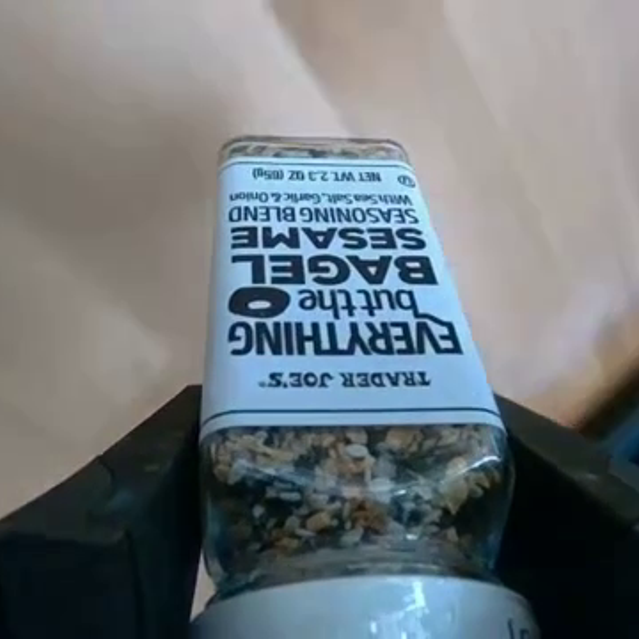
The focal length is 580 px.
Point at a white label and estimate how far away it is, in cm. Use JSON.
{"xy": [338, 345], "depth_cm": 8.3}
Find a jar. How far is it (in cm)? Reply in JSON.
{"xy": [357, 473], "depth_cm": 7.1}
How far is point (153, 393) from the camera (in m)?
0.21
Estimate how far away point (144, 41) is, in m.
0.16
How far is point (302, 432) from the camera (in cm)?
7.3
